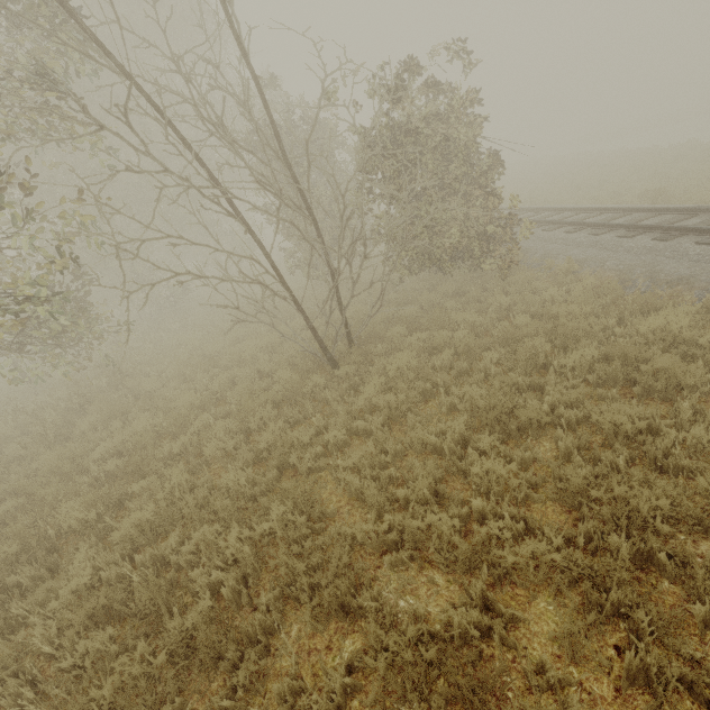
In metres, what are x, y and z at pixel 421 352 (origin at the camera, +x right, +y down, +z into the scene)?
(1.47, -0.06, 7.88)

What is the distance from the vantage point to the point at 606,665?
2.60 metres

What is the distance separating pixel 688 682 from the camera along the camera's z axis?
2498 millimetres

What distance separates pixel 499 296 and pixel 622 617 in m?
6.67

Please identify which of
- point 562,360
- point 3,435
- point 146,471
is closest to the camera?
point 562,360

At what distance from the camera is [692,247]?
305 inches

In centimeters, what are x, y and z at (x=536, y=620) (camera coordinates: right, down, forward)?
(161, 236, 319)

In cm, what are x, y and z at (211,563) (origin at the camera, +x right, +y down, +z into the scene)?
(-172, 250, 432)

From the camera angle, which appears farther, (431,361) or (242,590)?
(431,361)

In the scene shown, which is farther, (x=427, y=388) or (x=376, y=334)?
(x=376, y=334)

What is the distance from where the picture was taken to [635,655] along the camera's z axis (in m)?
2.82

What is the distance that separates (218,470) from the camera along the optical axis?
21.0 feet

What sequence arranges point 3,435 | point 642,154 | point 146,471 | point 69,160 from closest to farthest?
point 146,471, point 3,435, point 69,160, point 642,154

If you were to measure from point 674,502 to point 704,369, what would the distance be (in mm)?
3080

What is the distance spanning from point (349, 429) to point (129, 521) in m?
3.40

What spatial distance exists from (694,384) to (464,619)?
173 inches

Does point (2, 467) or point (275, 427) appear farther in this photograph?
point (2, 467)

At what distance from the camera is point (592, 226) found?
10.8m

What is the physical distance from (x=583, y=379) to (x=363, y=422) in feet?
11.9

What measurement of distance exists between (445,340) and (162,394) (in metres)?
7.25

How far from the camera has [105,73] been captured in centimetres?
1548

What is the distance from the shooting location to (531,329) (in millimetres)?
7389
